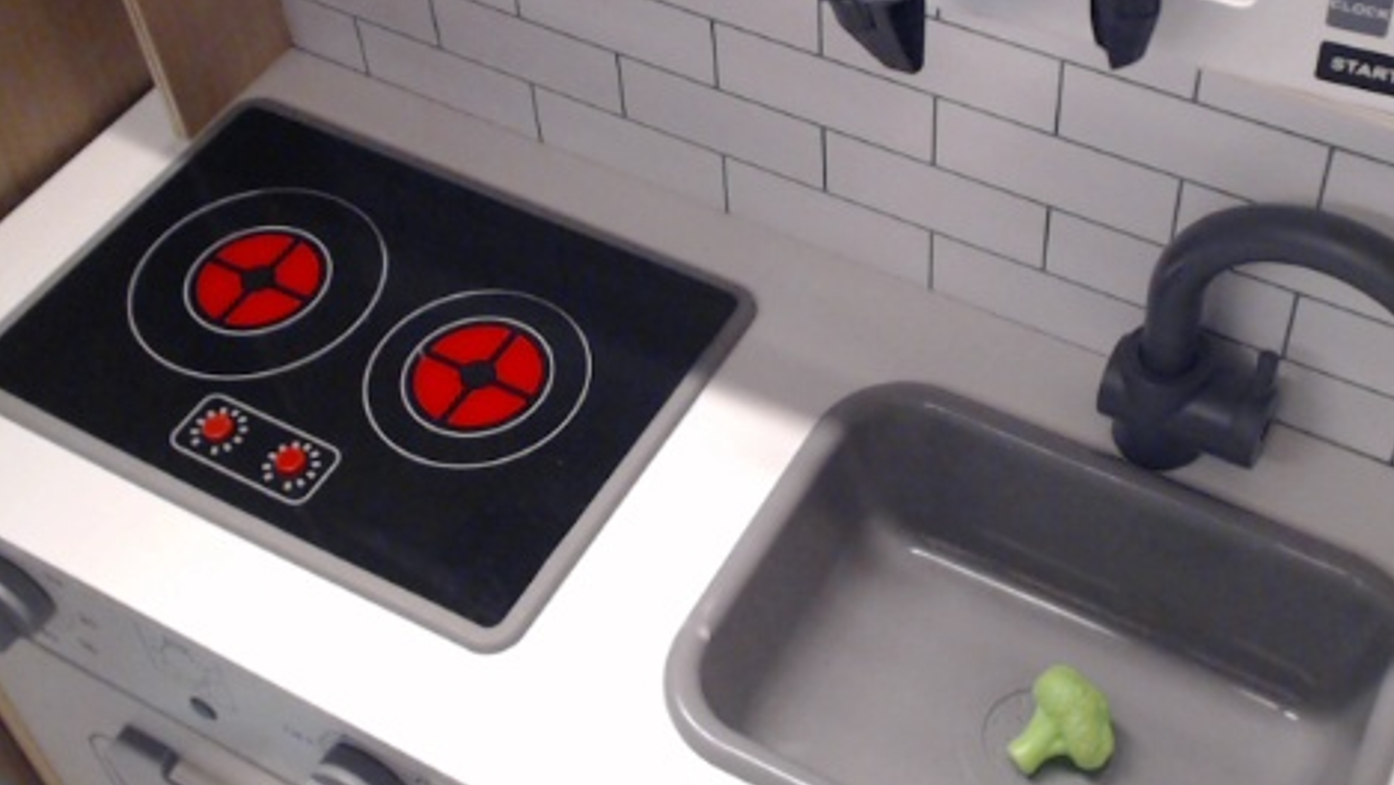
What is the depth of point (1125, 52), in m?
0.459
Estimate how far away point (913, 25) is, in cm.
47.6
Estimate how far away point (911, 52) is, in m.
0.470
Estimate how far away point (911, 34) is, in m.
0.471
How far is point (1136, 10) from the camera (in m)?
0.434
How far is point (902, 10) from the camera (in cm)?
46.0
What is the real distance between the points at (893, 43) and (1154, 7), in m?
0.067
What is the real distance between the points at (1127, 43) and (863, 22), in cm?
6.7
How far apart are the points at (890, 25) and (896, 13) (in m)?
0.006
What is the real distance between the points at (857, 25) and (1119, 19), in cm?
6.4
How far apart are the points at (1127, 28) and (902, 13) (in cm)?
5.7
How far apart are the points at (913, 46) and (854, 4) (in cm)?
4.1
